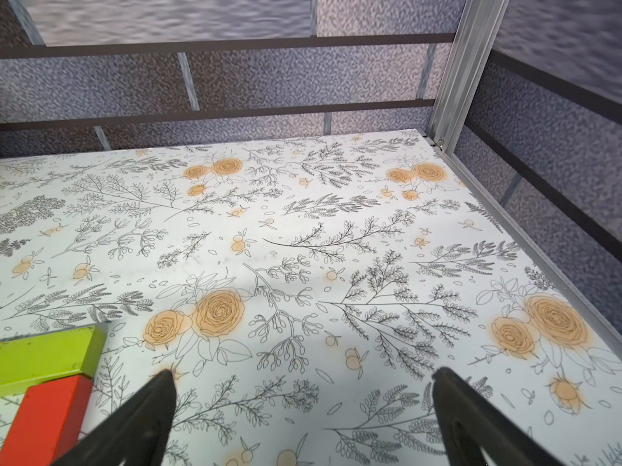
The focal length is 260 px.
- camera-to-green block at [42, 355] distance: 16.3 centimeters
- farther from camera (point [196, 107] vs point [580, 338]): point [196, 107]
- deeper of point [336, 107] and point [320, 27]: point [336, 107]
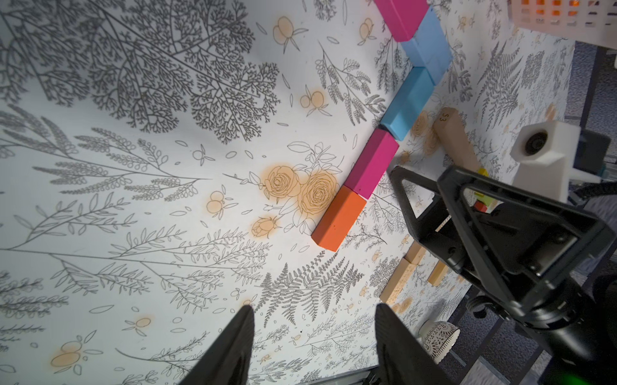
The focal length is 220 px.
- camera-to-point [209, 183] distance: 14.8 centimeters
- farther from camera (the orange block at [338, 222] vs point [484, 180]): the orange block at [338, 222]
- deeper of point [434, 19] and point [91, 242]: point [434, 19]
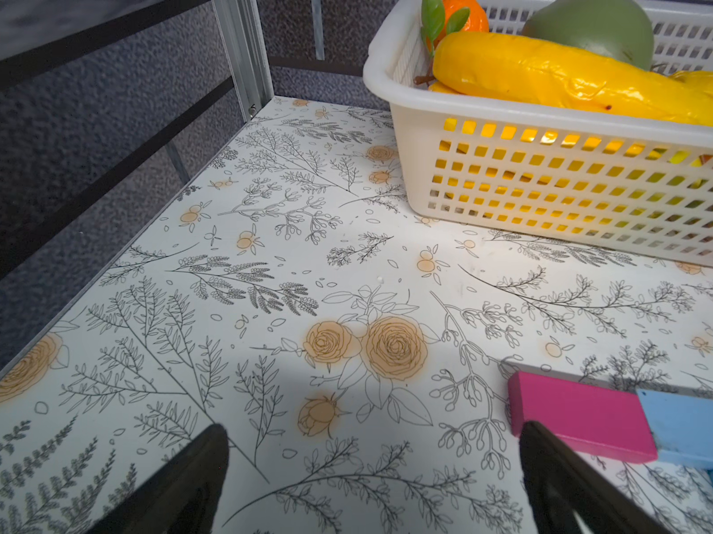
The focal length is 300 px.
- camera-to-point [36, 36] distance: 20.9 centimeters
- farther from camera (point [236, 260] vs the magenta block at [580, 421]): point [236, 260]
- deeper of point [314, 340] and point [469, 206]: point [469, 206]
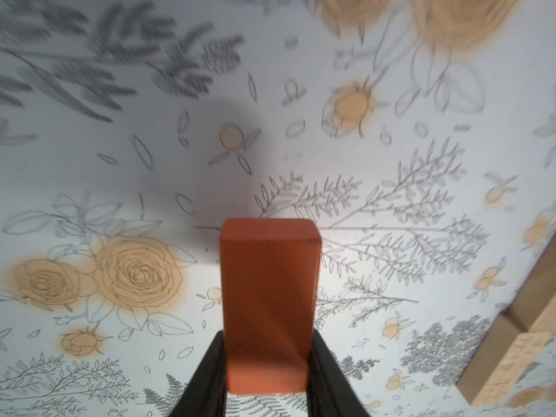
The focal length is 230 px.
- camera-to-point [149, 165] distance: 9.0 centimeters
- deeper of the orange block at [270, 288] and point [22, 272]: point [22, 272]
